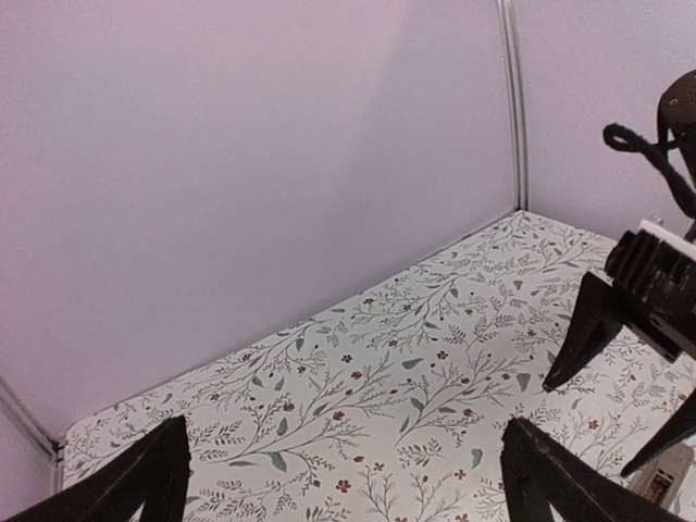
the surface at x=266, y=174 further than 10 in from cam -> Yes.
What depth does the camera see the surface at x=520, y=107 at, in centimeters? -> 79 cm.
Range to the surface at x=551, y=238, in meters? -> 0.72 m.
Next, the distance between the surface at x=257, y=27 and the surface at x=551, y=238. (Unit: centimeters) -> 70 cm.
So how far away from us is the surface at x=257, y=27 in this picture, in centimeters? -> 47 cm.
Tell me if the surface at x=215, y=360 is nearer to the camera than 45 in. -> Yes.
